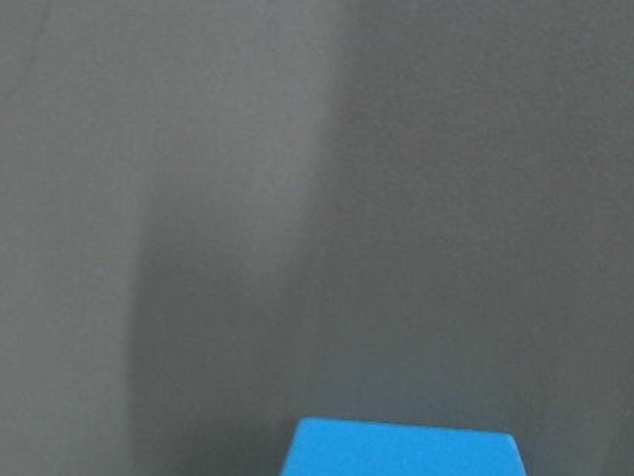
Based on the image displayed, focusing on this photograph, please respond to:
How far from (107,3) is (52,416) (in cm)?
9.6

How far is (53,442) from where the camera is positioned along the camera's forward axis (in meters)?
0.171

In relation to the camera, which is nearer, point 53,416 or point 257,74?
point 257,74

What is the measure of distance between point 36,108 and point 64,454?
0.268ft

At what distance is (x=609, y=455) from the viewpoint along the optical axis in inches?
6.07

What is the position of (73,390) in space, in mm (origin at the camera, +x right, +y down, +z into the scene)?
(-57, 36, 168)

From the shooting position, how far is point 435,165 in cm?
14.8

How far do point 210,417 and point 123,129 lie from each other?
0.069 metres

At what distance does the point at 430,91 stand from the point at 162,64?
0.190 ft

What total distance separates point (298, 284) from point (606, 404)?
0.073 meters

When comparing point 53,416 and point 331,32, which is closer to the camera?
point 331,32

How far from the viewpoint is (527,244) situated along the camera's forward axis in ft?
0.486

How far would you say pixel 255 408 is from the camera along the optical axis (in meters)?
0.163

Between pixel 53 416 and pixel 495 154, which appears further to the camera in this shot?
pixel 53 416

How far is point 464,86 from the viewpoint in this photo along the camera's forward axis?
0.472 ft

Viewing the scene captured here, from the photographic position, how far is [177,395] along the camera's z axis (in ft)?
0.541

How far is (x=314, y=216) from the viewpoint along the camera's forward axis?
0.502ft

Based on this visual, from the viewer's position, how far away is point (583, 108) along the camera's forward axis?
14.1 cm

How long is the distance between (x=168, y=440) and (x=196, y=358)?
22mm

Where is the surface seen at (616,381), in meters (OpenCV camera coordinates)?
(0.066, 0.032, 0.151)

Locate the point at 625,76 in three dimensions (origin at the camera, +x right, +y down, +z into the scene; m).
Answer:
(0.063, -0.033, 0.139)
